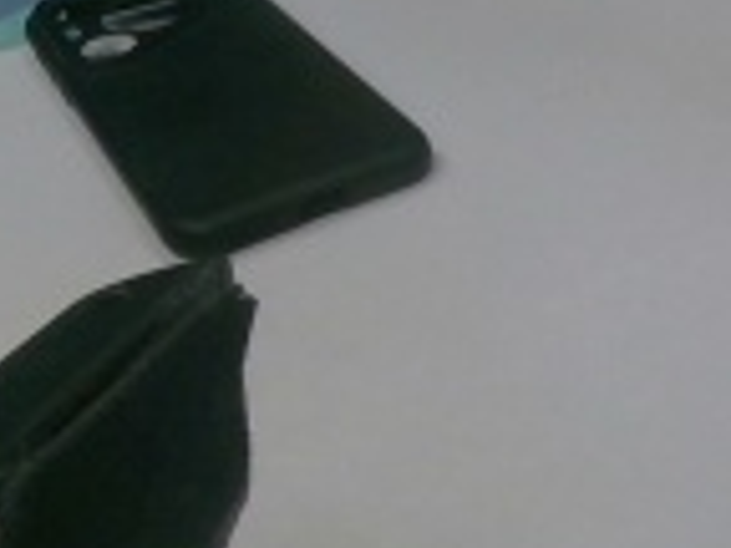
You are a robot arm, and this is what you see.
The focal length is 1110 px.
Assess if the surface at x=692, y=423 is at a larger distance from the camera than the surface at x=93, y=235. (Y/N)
N
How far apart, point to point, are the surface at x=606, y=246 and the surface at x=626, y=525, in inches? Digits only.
3.5
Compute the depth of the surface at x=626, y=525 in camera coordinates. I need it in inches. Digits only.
8.3
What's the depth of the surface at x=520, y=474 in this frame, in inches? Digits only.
8.9
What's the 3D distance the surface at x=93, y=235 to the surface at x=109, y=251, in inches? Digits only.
0.4
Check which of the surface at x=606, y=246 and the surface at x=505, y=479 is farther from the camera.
surface at x=606, y=246
